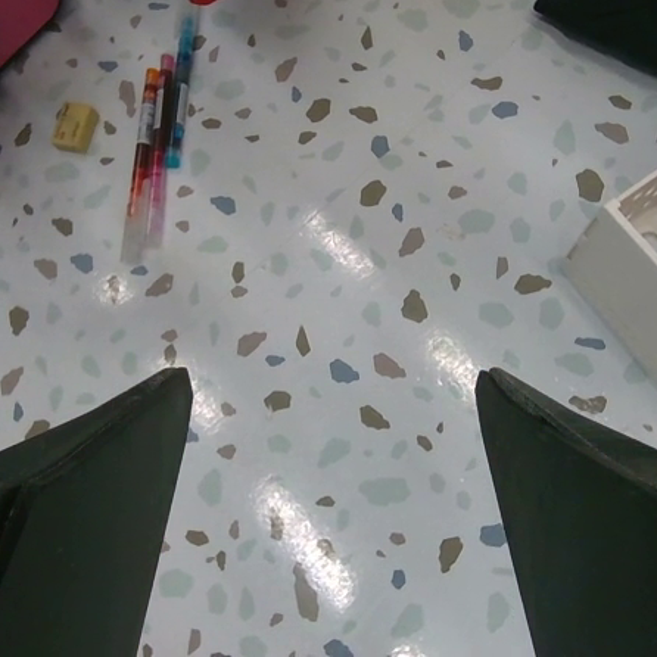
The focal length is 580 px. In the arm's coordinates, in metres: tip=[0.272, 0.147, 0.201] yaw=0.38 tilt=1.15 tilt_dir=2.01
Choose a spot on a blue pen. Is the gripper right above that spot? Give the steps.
Blue pen: pixel (187, 27)
Where the gripper would land: (384, 432)
Offset right in the image ≈ -0.131 m
Offset up in the image ≈ 0.284 m
Image right, in the arm's axes = (cos(yaw), sin(yaw)) = (cos(0.38), sin(0.38)) = (0.929, 0.371)
Image up, in the arm's axes = (-sin(yaw), cos(yaw)) = (-0.371, 0.929)
Move = offset right * image right + offset up * image up = -0.131 * (0.929, 0.371) + 0.284 * (-0.371, 0.929) = (-0.227, 0.215) m
Target = tip + move = (0.272, 0.147) + (-0.227, 0.215) = (0.045, 0.362) m
Distance to move = sqrt((-0.227)^2 + 0.215^2) = 0.313 m
Lined up (within 0.02 m)? 0.313 >= 0.02, so no
